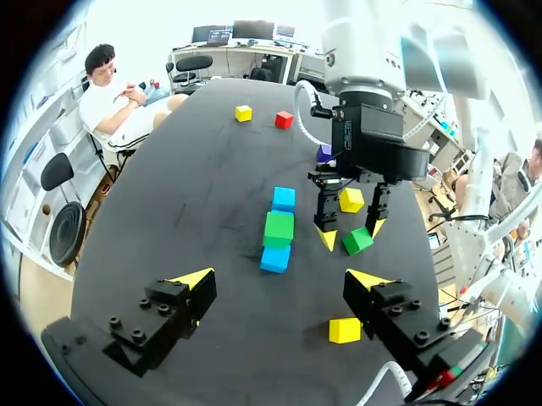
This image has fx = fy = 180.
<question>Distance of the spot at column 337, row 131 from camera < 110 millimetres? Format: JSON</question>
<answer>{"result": false}</answer>
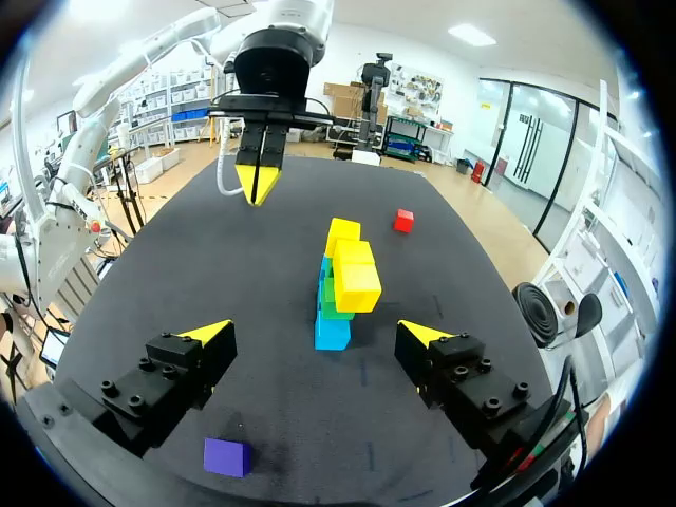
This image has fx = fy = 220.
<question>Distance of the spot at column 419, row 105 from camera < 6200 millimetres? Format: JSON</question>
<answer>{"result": true}</answer>
